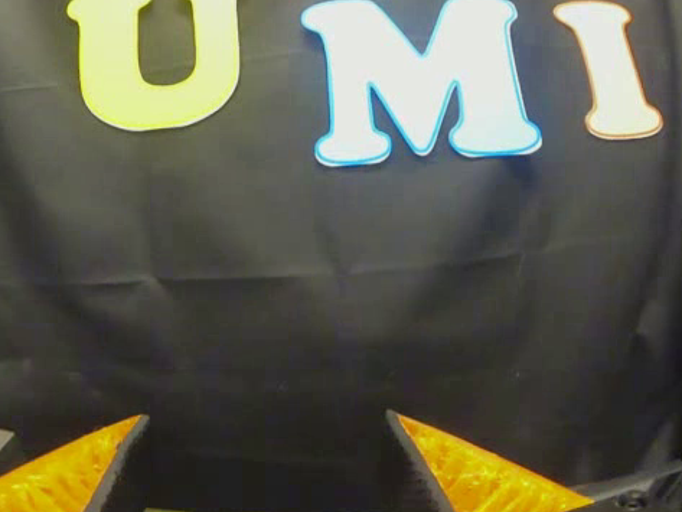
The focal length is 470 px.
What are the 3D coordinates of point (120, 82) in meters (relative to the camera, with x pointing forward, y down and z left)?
(0.666, -0.327, 0.355)

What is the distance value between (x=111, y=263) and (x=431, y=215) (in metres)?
0.514

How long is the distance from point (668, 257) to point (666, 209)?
106 mm

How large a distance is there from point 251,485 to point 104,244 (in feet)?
1.878

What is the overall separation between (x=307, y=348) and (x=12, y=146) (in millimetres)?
633

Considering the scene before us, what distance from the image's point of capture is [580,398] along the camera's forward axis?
787 millimetres

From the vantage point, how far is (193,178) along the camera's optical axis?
695 mm

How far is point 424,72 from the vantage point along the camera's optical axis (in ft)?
2.169

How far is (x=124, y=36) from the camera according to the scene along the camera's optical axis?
2.135ft

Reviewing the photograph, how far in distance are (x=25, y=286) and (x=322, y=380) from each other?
0.544 metres

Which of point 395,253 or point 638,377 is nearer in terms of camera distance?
point 395,253

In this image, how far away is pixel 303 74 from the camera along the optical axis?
2.204ft

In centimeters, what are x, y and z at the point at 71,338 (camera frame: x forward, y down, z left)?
(71.9, 17.1, 46.5)

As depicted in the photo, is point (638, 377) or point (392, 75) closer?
point (392, 75)

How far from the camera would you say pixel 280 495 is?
0.790m

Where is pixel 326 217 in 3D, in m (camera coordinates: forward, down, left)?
(0.697, -0.066, 0.021)

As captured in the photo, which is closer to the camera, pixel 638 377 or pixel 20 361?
pixel 20 361

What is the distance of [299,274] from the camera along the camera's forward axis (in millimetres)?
710

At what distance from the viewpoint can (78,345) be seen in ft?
2.373

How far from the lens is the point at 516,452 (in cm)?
79.3

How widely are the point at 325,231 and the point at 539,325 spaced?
0.402 metres
